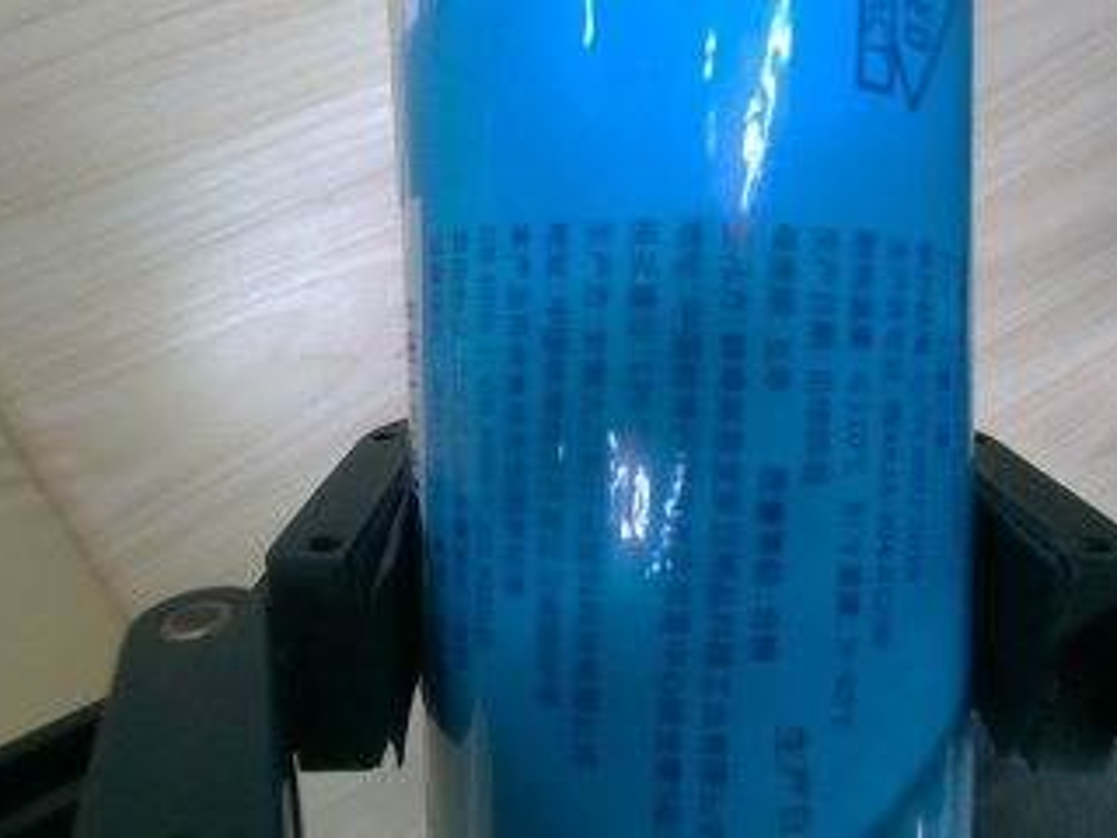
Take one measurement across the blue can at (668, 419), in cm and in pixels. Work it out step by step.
Real size ~ 5.5 cm
Edge pixels: (413, 419), (968, 419)
Size in the image = 968 - 413 = 555 px
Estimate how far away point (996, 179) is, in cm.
30.4
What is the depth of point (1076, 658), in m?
0.069
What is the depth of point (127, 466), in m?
0.237
